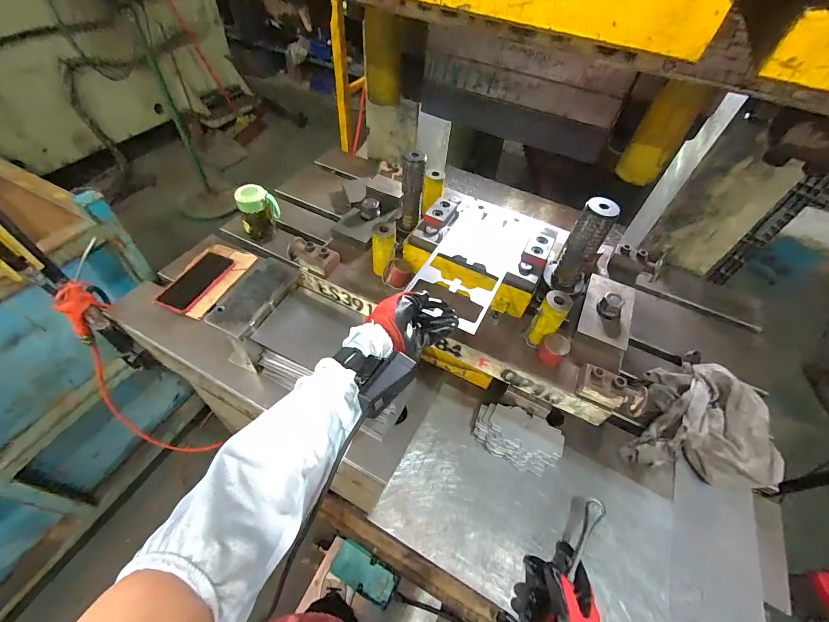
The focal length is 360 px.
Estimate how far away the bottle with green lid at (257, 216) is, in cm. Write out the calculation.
Edge pixels: (257, 184), (257, 242)
Actual size ≈ 13.6 cm
Size in pixels = 242 − 184 = 58 px
Depth = focal length × actual size ÷ size in pixels = 360 × 13.6 ÷ 58 = 84.4 cm
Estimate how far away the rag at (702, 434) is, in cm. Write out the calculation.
Edge pixels: (620, 453), (781, 453)
Actual size ≈ 28.6 cm
Size in pixels = 781 − 620 = 161 px
Depth = focal length × actual size ÷ size in pixels = 360 × 28.6 ÷ 161 = 64.0 cm
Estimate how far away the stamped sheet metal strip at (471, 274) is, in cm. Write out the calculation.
Edge pixels: (405, 287), (534, 287)
Actual size ≈ 21.2 cm
Size in pixels = 534 − 405 = 129 px
Depth = focal length × actual size ÷ size in pixels = 360 × 21.2 ÷ 129 = 59.2 cm
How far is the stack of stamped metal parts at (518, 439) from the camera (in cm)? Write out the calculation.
Edge pixels: (476, 416), (561, 457)
Actual size ≈ 15.7 cm
Size in pixels = √((561 − 476)² + (457 − 416)²) = 94 px
Depth = focal length × actual size ÷ size in pixels = 360 × 15.7 ÷ 94 = 60.1 cm
